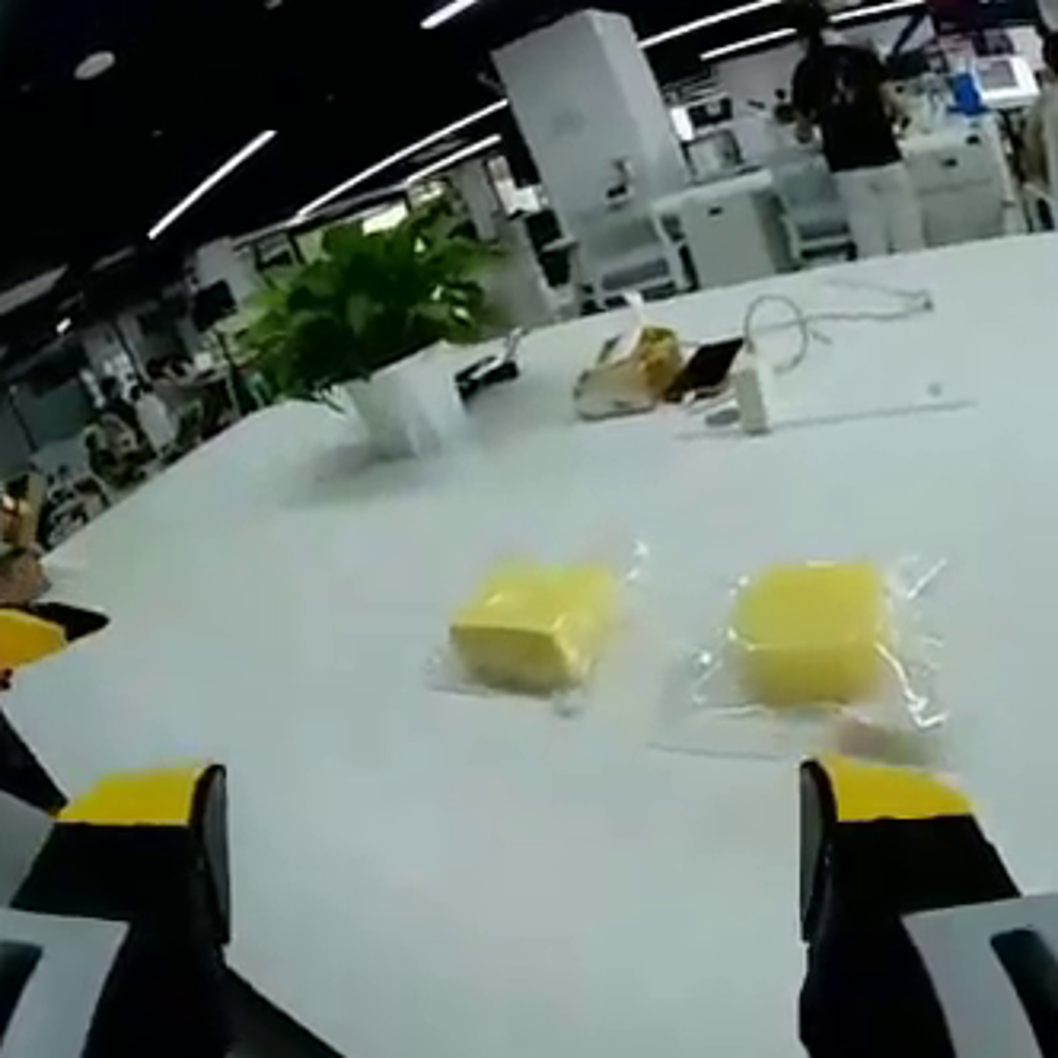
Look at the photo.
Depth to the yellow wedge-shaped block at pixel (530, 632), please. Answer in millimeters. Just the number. 384
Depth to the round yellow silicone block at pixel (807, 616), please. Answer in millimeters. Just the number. 301
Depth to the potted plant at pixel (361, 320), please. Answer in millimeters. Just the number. 776
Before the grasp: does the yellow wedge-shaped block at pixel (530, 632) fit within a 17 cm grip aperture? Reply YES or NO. YES.
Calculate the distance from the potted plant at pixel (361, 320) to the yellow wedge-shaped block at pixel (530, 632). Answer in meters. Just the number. 0.518
